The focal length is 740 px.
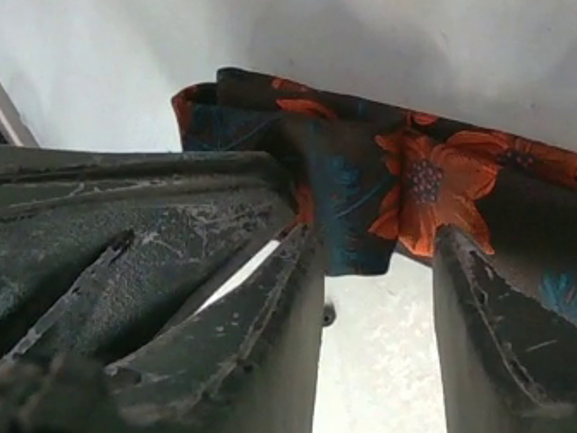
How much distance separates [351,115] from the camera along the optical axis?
0.174 meters

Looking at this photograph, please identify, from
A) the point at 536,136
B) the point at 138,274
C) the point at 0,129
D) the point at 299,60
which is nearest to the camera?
the point at 536,136

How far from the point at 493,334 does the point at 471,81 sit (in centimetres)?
7.9

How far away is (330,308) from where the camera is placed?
8.93 inches

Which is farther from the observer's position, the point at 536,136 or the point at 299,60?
the point at 299,60

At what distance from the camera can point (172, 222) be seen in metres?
0.165

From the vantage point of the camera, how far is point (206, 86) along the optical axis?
0.206m

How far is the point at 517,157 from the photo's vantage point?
143 mm

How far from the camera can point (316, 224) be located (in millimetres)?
165

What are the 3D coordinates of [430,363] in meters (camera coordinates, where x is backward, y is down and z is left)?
(-0.200, 0.039, -0.039)

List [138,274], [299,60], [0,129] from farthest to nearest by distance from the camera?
[0,129], [299,60], [138,274]

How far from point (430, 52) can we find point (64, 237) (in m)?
0.087

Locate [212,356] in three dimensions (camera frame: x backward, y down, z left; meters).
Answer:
(-0.085, 0.015, 0.008)

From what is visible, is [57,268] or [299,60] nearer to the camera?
[57,268]

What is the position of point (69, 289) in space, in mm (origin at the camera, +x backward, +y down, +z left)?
(-167, 15, 46)

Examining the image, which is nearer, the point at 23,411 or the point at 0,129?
the point at 23,411

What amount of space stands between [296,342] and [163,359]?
23mm

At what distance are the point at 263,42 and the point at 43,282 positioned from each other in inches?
3.27

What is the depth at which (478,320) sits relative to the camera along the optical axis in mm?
90

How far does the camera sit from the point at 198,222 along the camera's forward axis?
166mm

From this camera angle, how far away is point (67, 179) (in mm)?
168

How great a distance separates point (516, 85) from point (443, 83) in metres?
0.019

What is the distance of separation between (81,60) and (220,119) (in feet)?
0.401
